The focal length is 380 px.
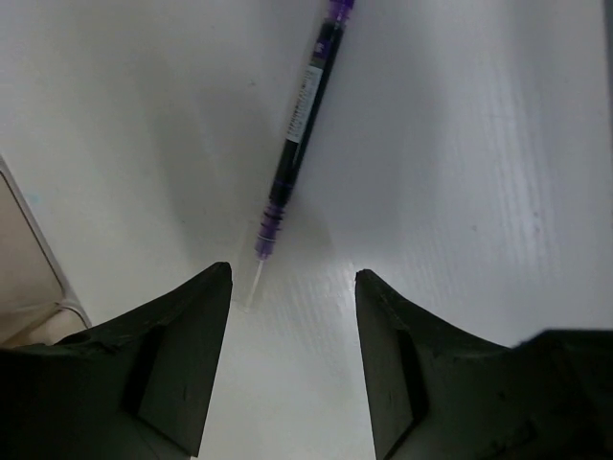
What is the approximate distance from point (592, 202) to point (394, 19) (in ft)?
0.382

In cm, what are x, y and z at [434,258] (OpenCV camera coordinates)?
(6.0, 1.2, 17.5)

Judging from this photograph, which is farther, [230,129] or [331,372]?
[331,372]

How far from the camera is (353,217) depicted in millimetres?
171

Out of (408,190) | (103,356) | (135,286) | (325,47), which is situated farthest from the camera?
(135,286)

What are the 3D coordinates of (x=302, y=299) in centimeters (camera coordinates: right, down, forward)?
(-0.2, 3.2, 18.6)

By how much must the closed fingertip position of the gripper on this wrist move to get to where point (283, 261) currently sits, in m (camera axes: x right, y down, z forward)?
(-0.005, -0.004, 0.030)

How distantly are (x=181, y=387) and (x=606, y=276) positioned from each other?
0.624 feet

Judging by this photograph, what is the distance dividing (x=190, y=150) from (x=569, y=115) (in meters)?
0.160

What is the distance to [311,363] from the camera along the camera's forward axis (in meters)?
0.198

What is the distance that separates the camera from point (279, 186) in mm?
162

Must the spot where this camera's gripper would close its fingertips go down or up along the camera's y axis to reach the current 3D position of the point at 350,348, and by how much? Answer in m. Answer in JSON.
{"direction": "down", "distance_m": 0.042}

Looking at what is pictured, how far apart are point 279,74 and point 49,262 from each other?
0.147 metres

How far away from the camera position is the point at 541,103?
152mm

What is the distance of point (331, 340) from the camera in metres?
0.193

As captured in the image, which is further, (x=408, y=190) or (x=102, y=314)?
(x=102, y=314)

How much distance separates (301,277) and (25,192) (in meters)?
0.137

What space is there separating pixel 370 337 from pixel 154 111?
128mm

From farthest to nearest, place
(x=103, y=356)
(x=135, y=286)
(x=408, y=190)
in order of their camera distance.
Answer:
(x=135, y=286), (x=408, y=190), (x=103, y=356)

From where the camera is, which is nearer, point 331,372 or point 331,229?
point 331,229

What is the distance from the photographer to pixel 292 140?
0.513ft

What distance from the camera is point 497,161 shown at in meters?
0.160

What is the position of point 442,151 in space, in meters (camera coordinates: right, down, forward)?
(0.058, -0.035, 0.160)

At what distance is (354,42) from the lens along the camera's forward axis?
0.486 feet

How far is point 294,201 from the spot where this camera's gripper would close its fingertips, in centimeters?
3.7

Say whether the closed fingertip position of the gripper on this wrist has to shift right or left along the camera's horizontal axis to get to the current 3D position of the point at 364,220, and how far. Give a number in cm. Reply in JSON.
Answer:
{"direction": "right", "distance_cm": 3.2}

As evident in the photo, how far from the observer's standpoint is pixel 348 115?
0.516ft
